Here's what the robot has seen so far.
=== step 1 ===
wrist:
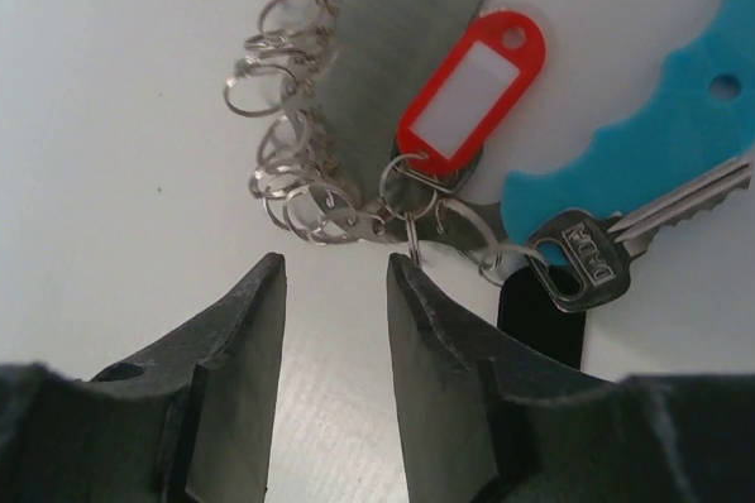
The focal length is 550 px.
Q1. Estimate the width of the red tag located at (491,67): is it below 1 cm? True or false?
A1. False

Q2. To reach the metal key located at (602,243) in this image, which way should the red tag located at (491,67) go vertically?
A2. Down

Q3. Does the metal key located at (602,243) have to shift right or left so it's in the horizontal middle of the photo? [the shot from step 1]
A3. Left

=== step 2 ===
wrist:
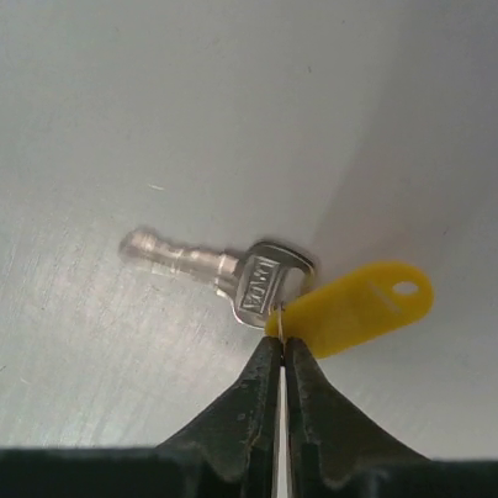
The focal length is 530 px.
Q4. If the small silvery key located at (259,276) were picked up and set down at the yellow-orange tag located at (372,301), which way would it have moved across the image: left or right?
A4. Right

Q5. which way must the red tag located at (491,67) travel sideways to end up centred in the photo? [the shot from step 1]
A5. Left

